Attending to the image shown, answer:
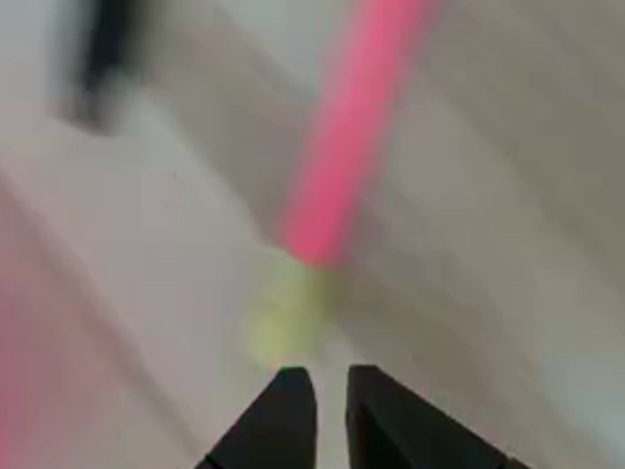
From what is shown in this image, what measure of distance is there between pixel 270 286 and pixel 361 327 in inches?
0.82

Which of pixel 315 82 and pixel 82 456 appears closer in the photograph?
pixel 315 82

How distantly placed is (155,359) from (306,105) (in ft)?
0.216

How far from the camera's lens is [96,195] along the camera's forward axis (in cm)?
15.8

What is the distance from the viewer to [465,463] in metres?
0.074

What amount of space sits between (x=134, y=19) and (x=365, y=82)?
0.050 metres

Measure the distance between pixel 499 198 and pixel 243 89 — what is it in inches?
2.18

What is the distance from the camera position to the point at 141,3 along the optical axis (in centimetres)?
15.0

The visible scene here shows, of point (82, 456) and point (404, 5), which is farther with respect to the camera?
point (82, 456)

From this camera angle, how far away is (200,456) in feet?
0.543

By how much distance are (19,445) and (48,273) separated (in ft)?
0.142

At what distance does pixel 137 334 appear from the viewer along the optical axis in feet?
0.533

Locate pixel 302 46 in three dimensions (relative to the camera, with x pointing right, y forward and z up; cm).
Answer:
(-0.2, 14.7, 3.7)

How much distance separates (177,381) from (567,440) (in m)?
0.083

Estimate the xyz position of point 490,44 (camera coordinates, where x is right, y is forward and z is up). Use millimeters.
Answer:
(33, 143, 36)

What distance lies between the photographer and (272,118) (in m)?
0.150

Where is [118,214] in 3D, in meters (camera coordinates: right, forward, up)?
(-0.043, 0.158, 0.004)

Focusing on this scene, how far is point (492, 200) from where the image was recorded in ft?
0.482

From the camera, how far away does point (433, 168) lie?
0.485 feet

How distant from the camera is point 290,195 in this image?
0.152 m
